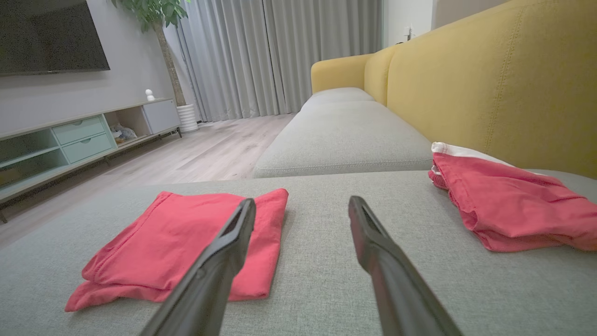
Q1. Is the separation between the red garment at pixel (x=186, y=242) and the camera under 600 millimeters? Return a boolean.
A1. True

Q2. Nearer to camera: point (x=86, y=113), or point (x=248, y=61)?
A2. Point (x=86, y=113)

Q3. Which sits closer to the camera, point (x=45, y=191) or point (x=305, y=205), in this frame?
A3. Point (x=305, y=205)

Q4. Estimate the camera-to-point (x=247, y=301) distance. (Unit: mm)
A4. Around 214 millimeters

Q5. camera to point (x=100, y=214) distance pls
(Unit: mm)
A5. Around 428 millimeters

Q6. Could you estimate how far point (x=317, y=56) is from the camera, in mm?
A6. Around 3283 millimeters

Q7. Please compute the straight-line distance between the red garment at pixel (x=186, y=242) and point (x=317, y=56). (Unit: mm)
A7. Around 3613 millimeters

